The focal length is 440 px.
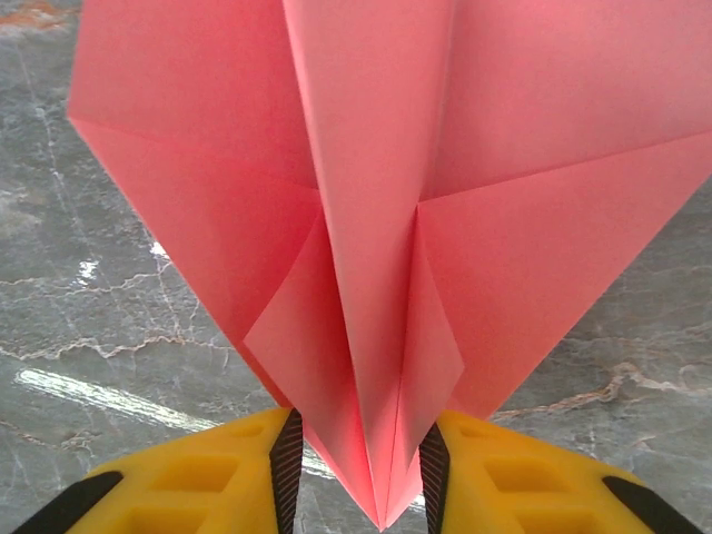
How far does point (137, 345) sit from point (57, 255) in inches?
1.28

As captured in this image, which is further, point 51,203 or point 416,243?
point 51,203

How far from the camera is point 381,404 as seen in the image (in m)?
0.099

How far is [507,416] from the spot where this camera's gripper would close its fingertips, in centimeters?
4.2

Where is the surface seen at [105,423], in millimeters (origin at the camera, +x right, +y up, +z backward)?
(-80, -50, -135)

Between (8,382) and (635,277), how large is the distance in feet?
0.591

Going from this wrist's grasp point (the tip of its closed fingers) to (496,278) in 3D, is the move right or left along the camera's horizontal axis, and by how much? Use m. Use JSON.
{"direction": "right", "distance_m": 0.026}

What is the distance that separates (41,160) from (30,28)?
0.030 m

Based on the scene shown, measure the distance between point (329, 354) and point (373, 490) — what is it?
48 mm

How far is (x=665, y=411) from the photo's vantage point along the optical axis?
0.104 m

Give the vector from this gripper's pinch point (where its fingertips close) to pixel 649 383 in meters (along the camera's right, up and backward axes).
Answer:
(0.068, 0.007, -0.009)

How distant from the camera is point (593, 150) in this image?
8.4 cm

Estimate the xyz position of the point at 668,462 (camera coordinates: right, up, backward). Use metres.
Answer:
(0.077, -0.050, -0.109)

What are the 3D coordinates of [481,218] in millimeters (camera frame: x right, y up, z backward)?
(23, 9, -83)

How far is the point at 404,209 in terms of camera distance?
80 millimetres

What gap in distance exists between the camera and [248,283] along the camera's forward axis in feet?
0.282

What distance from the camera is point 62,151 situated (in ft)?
0.353

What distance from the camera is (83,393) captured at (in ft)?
0.435

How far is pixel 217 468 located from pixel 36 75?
10.0 cm

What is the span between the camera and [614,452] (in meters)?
0.110

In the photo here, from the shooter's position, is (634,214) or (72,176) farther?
(72,176)

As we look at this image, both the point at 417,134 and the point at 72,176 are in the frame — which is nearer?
the point at 417,134

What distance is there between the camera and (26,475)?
149mm

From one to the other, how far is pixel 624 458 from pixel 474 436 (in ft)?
0.203

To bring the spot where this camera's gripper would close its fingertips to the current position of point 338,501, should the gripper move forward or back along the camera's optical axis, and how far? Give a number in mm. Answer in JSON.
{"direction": "forward", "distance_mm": 37}
